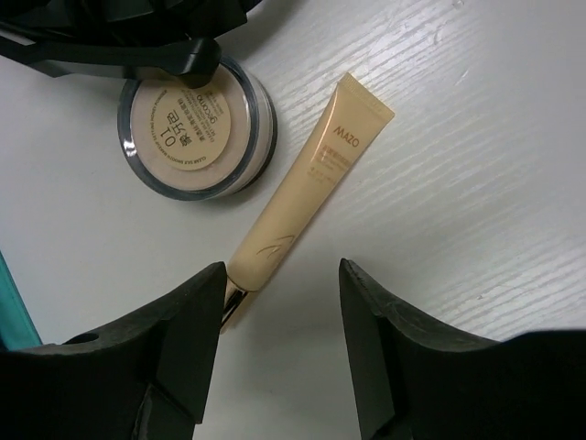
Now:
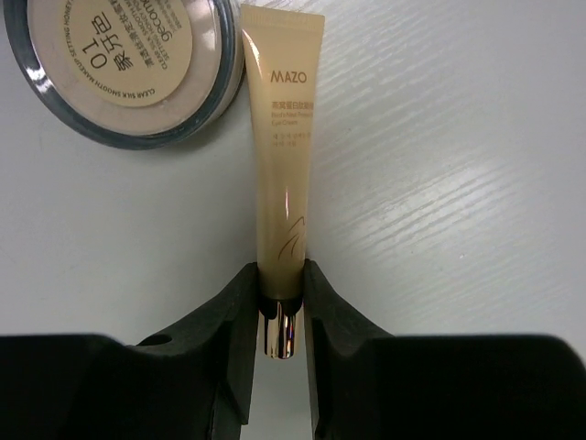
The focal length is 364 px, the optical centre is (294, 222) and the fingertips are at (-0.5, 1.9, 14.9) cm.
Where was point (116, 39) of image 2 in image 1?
[181, 126]
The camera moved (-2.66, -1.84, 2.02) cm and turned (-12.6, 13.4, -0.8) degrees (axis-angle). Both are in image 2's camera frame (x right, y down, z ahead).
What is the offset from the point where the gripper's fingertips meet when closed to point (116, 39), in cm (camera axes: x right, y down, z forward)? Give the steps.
Same point in image 1: (181, 126)
Lens distortion: small
With the camera's turn undone = (181, 126) rotated by (12.6, -13.4, 0.8) degrees = (63, 13)
Parallax in x = 63 - 116 = -53 px
Pixels from centre = 63 - 294 = -231 px
Depth = (focal length * move right - pixels from centre * move ahead) / parallax = (364 * (-2.66) - (-231) * 2.02) / (-53) = (-968.24 - (-466.62)) / (-53) = -501.62 / (-53) = 9.5 cm
Right of the camera = (x - centre x) * depth / focal length = (116 - 294) * 9.5 / 364 = -4.6 cm
Down from the camera = (y - centre y) * depth / focal length = (39 - 222) * 9.5 / 364 = -4.8 cm
From the fingertips = (right, down, depth) - fingertips = (-4.6, -4.8, 9.5) - (-0.5, 1.9, 14.9) = (-4.1, -6.7, -5.4) cm
Between the fingers? no
